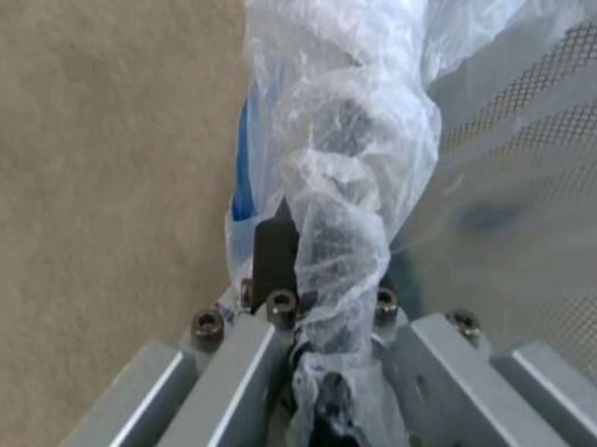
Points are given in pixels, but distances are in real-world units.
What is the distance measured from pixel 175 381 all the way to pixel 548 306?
9.15 inches

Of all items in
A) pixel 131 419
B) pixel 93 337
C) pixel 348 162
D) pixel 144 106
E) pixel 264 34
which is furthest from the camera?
pixel 144 106

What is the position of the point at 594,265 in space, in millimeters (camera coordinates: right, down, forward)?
(162, 17, 214)

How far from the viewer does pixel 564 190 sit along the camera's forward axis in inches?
8.57

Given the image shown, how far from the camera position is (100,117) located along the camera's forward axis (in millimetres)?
399

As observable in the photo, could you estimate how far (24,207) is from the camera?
1.159ft

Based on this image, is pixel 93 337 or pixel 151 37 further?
pixel 151 37

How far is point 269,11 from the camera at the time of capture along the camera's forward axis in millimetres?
128

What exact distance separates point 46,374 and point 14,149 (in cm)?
17.5

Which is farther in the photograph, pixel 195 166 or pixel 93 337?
pixel 195 166

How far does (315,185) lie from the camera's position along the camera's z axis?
0.104 metres

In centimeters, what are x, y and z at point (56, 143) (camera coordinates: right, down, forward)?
(-25.8, -6.4, 37.7)

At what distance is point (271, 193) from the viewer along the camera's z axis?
0.142 m

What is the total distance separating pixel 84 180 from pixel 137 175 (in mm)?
54

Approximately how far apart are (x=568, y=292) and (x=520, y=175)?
56 mm

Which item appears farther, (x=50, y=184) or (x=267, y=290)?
(x=50, y=184)

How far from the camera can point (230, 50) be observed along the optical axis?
46.8 cm

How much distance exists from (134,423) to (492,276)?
0.814 ft

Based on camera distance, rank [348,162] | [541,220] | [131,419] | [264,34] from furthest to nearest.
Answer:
[541,220], [264,34], [348,162], [131,419]

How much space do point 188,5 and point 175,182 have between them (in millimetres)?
174

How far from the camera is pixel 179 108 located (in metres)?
0.436

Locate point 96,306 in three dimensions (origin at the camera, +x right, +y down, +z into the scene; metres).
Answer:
(-0.206, 0.063, 0.365)

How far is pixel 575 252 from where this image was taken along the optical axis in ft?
0.721
